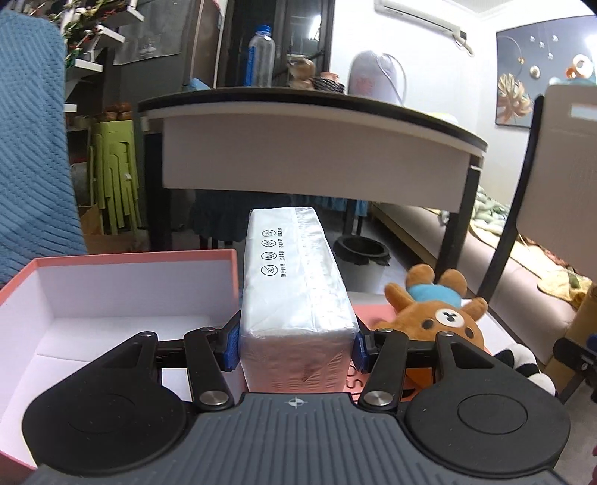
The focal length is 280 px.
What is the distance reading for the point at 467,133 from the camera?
0.469m

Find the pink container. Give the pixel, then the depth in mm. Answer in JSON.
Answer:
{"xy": [123, 283], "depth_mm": 338}

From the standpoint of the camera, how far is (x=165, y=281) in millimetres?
352

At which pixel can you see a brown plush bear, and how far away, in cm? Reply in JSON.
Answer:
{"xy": [436, 309], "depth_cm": 27.9}

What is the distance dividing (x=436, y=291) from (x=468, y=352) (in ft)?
0.999

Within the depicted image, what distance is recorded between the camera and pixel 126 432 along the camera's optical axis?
4.1 cm

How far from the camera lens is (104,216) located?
4.630ft

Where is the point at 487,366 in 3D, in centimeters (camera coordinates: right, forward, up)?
(6.2, 6.9, -3.8)

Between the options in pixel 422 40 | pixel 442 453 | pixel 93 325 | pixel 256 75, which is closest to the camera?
pixel 442 453

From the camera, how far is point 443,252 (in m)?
0.670

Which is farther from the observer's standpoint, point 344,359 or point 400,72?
point 400,72

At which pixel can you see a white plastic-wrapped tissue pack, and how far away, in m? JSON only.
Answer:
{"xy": [294, 283], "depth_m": 0.133}

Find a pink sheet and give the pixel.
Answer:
(368, 315)

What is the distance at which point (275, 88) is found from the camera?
378 mm

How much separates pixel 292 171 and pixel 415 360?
0.477 metres

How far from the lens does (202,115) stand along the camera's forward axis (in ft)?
1.534

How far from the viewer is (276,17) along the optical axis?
1.801m

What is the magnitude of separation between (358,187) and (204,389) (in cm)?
53.3

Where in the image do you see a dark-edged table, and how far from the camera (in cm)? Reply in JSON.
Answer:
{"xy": [313, 149], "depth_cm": 50.3}

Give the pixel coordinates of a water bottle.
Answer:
[261,56]

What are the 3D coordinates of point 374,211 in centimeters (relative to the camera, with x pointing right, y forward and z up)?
(63.3, 215.7, 31.0)

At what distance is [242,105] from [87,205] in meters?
1.598
